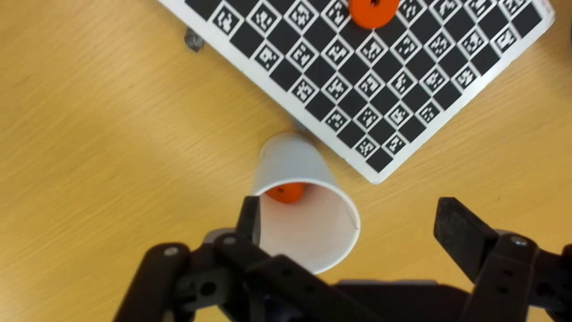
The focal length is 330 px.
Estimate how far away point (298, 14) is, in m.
0.247
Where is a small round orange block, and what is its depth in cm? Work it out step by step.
Location: (286, 193)
Endpoints: (268, 196), (303, 191)
Size in the image = √((303 - 268)² + (196 - 191)²) = 35 px
True size ≈ 3.5 cm
Distance from the camera = focal length × true size / size in the image = 330 × 3.5 / 35 = 33.0 cm
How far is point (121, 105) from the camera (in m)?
0.291
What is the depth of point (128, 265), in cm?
38.5
